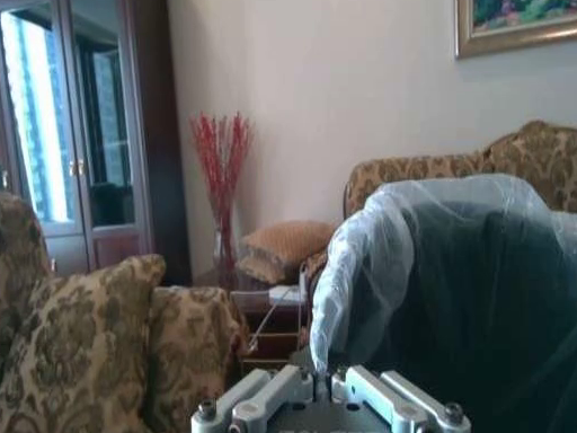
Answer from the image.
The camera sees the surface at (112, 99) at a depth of 2.19m.
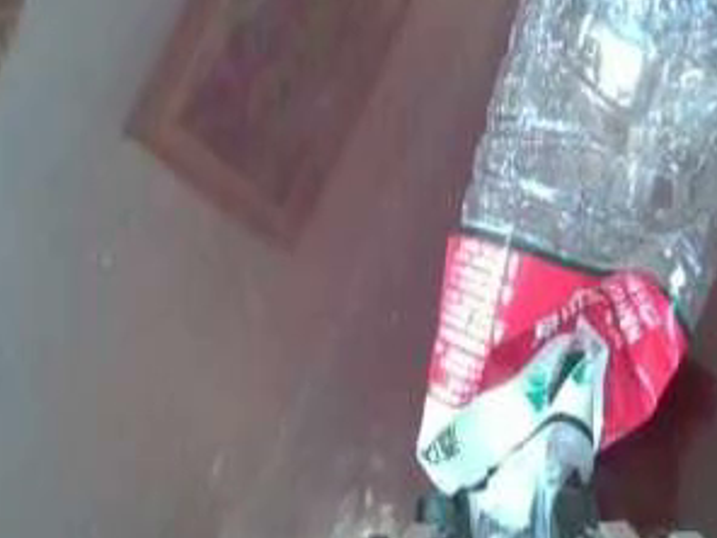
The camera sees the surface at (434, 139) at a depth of 0.28m.
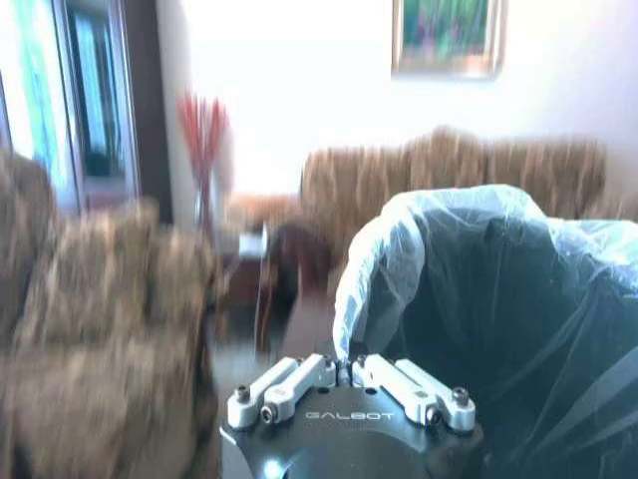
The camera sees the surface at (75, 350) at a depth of 1.00m.
